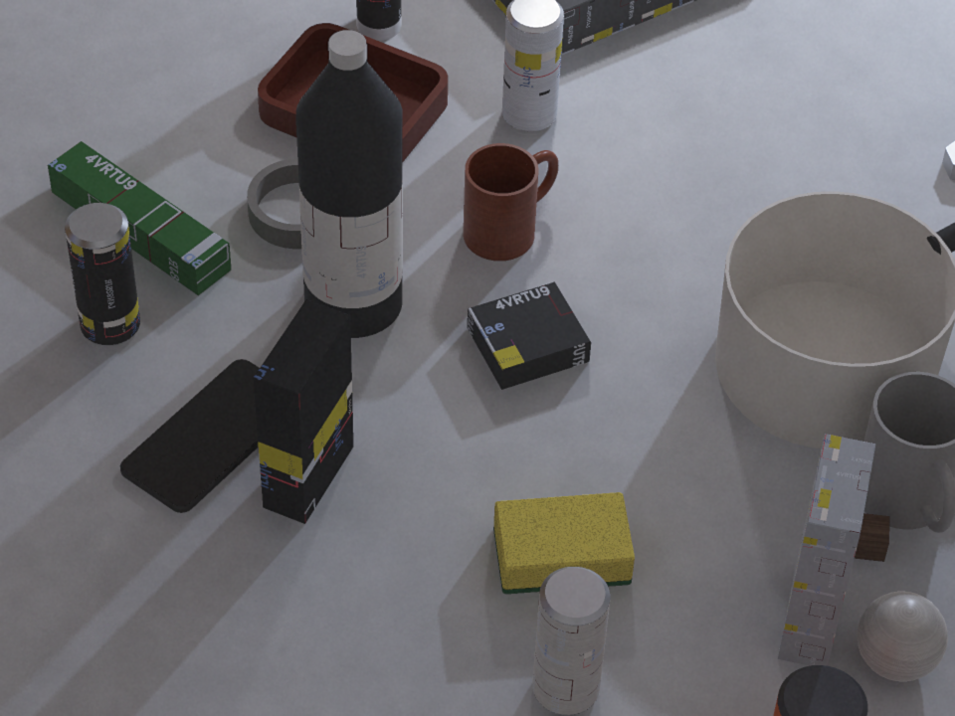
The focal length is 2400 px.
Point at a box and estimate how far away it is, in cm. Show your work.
Pixel: (528, 335)
Opposite edges: (479, 350), (577, 319)
Apparent size = sqrt((577 - 479)^2 + (350 - 319)^2) = 103 px
Physical size: about 9.0 cm
Distance from the camera = focal length * physical size / apparent size = 2400 * 9.0 / 103 = 209.7 cm
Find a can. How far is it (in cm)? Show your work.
Pixel: (532, 64)
Opposite edges: (505, 64), (559, 66)
Apparent size = sqrt((559 - 505)^2 + (66 - 64)^2) = 54 px
Physical size: about 5.1 cm
Distance from the camera = focal length * physical size / apparent size = 2400 * 5.1 / 54 = 226.7 cm
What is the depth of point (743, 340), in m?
2.02
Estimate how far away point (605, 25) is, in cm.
237.6
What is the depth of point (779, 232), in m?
2.12
